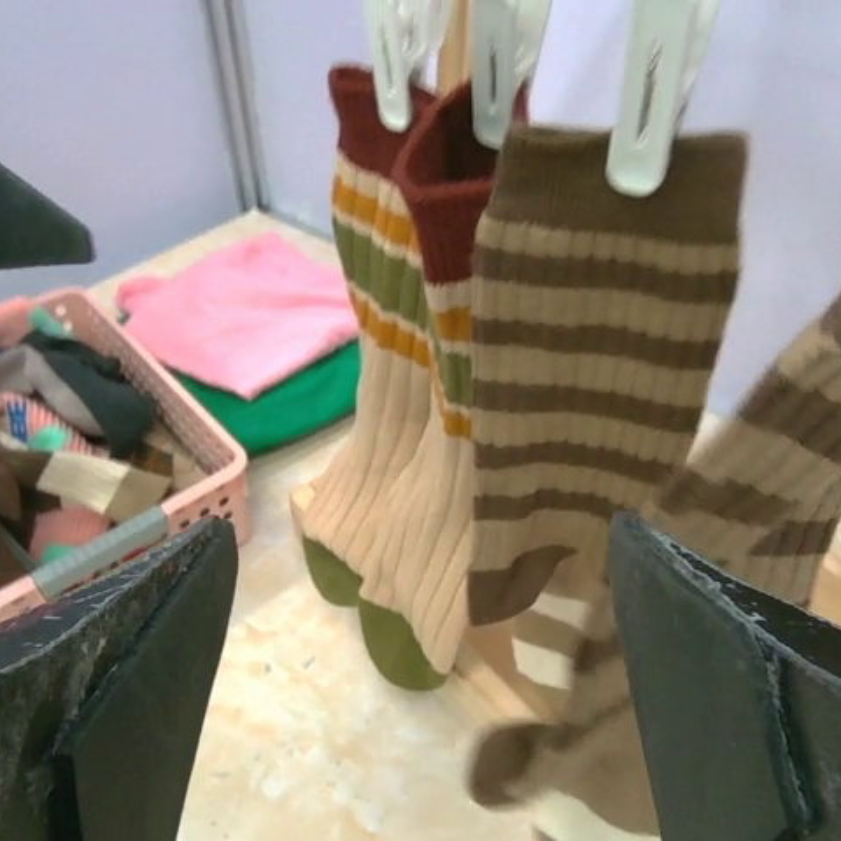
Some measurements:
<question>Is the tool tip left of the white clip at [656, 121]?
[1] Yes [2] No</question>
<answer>[1]</answer>
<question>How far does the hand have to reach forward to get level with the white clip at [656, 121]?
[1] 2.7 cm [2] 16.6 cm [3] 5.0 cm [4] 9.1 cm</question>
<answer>[4]</answer>
